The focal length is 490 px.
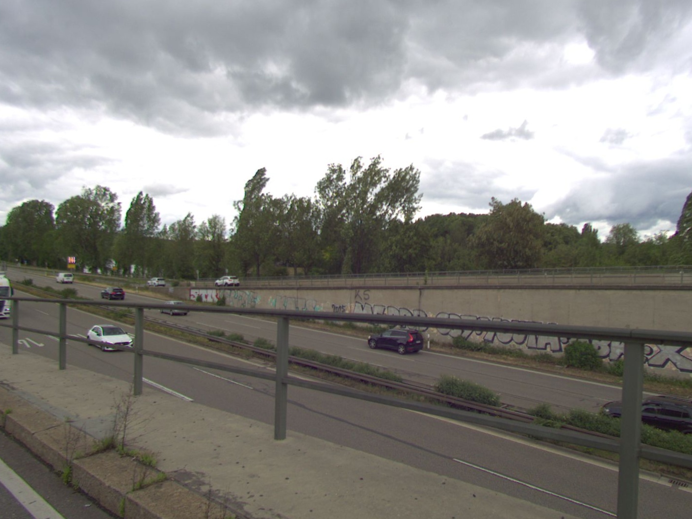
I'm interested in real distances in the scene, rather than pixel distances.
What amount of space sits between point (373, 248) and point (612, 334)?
118ft

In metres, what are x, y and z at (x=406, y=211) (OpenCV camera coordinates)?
(8.32, -6.36, 66.83)

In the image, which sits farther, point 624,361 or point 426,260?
point 426,260

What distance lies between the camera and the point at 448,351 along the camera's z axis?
36713 mm

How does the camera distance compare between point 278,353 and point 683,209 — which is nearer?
point 278,353

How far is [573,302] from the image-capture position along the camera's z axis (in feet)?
105

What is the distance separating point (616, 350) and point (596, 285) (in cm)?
862

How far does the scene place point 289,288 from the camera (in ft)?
175

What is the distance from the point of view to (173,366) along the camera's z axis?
96.4ft

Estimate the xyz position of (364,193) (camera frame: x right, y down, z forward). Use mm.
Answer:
(2266, -7978, 61043)

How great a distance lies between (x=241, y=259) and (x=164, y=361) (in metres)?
46.8

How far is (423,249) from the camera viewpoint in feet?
177

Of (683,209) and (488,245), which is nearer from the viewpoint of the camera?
(683,209)

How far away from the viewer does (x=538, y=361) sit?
33.0 metres

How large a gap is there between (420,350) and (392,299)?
9249 mm

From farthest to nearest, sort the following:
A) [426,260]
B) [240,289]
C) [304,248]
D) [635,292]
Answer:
[304,248] > [240,289] > [426,260] > [635,292]

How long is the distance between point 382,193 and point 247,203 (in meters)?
22.0

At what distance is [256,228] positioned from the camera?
6550 centimetres

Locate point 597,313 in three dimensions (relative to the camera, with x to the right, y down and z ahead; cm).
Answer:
(1625, 340, 3098)

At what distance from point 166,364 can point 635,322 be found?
28834 mm

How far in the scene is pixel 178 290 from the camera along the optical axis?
71.7 m

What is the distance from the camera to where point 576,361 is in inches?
1222

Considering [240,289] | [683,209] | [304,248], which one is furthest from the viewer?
[304,248]
